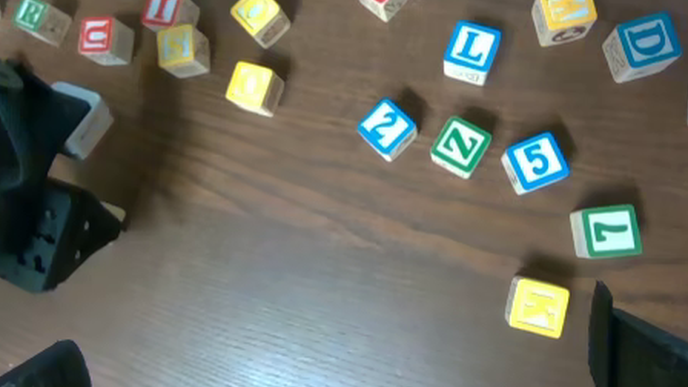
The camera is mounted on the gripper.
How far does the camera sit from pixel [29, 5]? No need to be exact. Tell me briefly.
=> Pixel [29, 5] has a depth from the camera of 41 cm.
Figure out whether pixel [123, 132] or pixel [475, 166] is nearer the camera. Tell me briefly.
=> The nearer to the camera, of pixel [475, 166] and pixel [123, 132], is pixel [475, 166].
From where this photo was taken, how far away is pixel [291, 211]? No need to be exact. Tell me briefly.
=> Seen from the camera, pixel [291, 211] lies at a depth of 38 cm.
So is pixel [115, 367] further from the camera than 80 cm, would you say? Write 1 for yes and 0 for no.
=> 0
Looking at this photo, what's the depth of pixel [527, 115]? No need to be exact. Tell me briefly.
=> The camera is separated from pixel [527, 115] by 35 cm.
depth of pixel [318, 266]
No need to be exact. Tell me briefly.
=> Pixel [318, 266] sits 37 cm from the camera.
